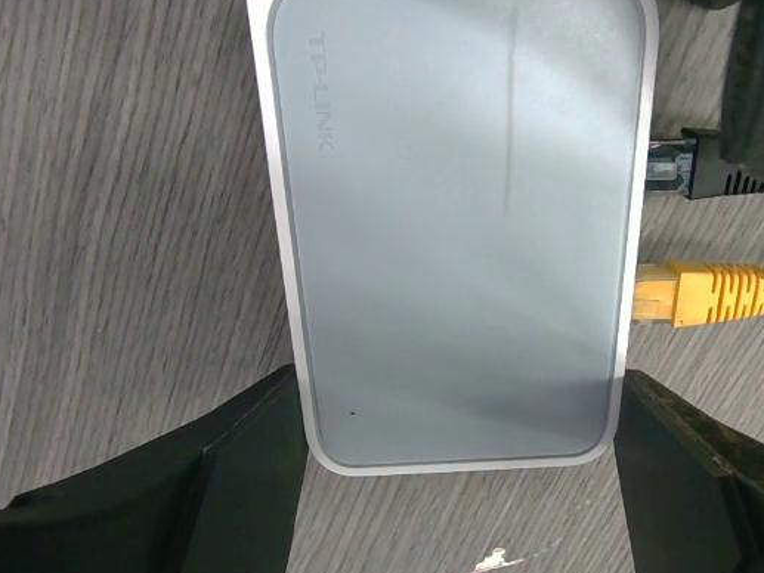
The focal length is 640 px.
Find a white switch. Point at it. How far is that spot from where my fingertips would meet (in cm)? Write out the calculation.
Where the fingertips would meet: at (456, 379), depth: about 14.9 cm
White switch: at (457, 211), depth: about 12.0 cm
Forward = object depth - fingertip depth = 12.0 - 14.9 = -2.9 cm
Right of the fingertips: about 0.1 cm
Down from the fingertips: about -3.5 cm
Total distance = sqrt(forward^2 + right^2 + down^2) = sqrt((-2.9)^2 + 0.1^2 + (-3.5)^2) = 4.5 cm
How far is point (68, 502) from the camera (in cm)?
7.1
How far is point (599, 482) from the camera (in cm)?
18.7
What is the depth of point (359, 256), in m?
0.122
